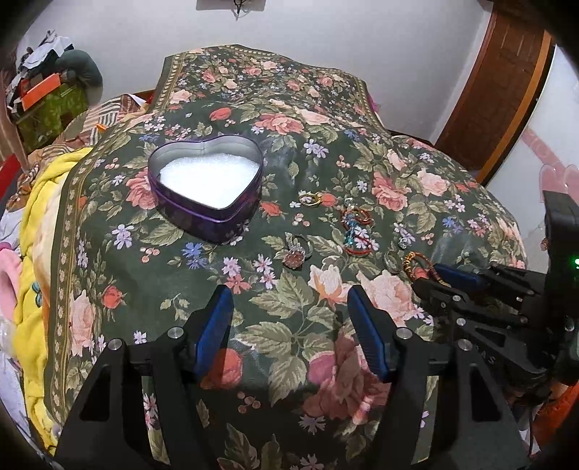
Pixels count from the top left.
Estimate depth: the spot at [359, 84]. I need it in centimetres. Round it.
Estimated at 72 centimetres.
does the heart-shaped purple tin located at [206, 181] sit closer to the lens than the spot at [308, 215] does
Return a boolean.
True
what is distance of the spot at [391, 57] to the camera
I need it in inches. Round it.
It's about 46 inches away.
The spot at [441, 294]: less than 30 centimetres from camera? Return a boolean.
True
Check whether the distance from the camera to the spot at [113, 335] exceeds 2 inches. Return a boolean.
True
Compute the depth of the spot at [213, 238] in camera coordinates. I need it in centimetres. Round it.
About 16 centimetres from the camera.
